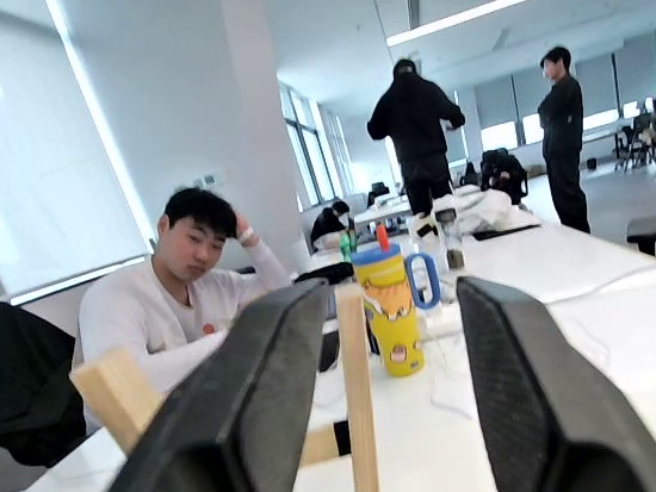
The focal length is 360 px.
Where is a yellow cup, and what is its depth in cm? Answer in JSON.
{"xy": [382, 271], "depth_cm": 55.1}
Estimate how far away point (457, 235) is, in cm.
106.8
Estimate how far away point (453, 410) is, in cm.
47.9
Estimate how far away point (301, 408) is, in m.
0.075
